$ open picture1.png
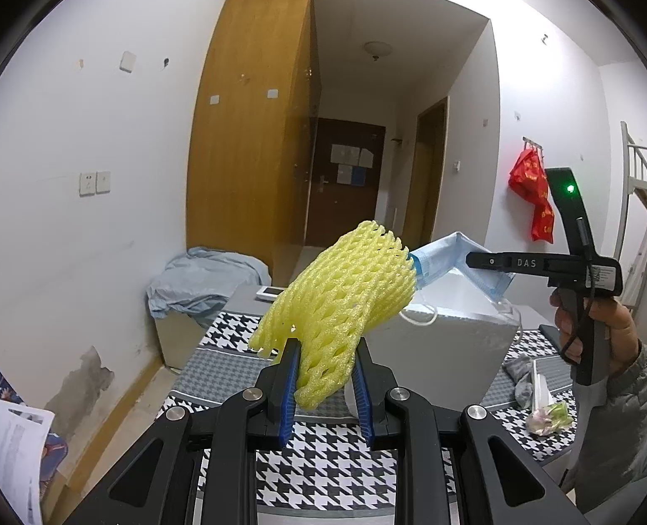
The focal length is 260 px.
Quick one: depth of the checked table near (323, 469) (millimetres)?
202 millimetres
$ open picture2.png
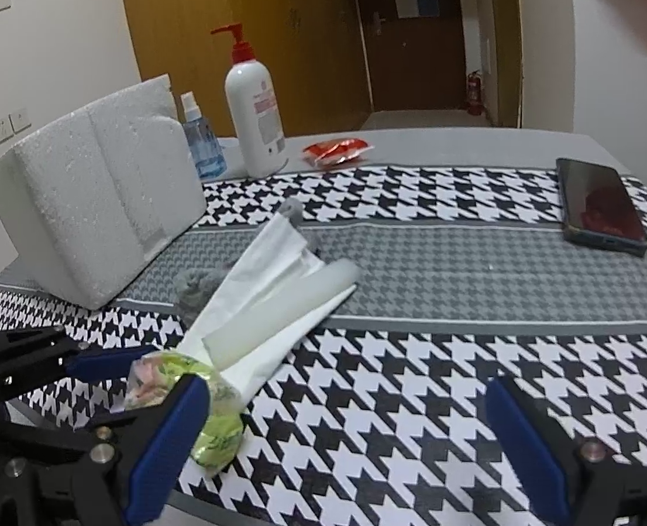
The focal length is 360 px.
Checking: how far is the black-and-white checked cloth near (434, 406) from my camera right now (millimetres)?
154 millimetres
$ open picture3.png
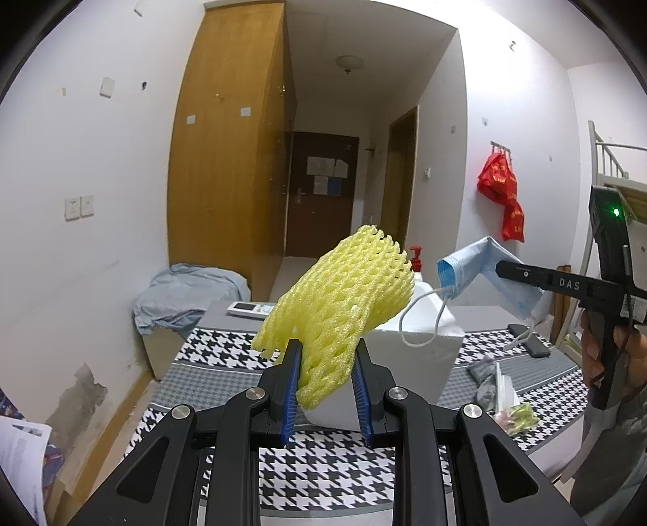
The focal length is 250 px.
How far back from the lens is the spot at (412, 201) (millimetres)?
2079 millimetres
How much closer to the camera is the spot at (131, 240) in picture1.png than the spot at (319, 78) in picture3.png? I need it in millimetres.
1413 millimetres
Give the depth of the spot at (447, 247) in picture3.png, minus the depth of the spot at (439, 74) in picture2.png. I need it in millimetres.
-1706 millimetres
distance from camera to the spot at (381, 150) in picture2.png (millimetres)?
440 millimetres
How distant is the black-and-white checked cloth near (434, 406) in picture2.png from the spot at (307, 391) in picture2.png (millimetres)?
64 millimetres
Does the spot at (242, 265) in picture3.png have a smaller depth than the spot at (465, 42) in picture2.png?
yep
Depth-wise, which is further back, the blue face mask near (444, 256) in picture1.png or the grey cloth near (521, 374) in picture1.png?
the grey cloth
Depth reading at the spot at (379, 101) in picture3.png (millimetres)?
2960 millimetres
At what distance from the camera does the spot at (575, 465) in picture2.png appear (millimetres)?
57 millimetres
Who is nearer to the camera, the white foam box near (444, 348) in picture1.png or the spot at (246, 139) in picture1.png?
the white foam box near (444, 348) in picture1.png
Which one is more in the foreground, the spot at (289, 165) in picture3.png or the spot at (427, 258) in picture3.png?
the spot at (427, 258) in picture3.png
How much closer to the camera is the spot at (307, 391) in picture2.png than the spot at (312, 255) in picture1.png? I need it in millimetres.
3449 millimetres
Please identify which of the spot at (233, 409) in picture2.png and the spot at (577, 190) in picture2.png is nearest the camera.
the spot at (233, 409) in picture2.png
